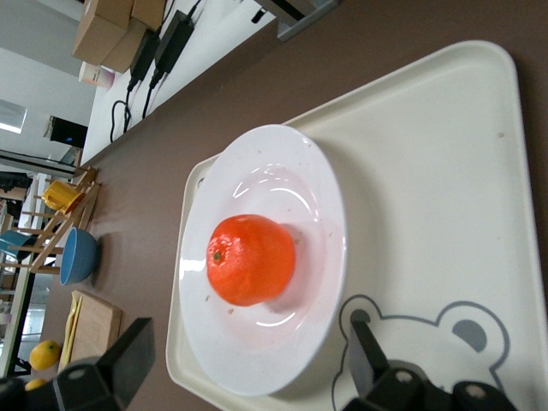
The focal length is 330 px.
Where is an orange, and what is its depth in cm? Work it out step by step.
Position in the image: (250, 257)
Edges: (250, 214), (250, 305)
Size in pixels = 305 - 214 = 91 px
Physical size ≈ 7.0 cm
Distance from the camera = focal length × physical size / size in pixels = 330 × 7.0 / 91 = 25.4 cm
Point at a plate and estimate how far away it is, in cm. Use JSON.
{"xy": [272, 173], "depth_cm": 30.7}
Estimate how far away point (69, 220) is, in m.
0.833
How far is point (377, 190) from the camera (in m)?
0.235
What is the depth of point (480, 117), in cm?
19.2
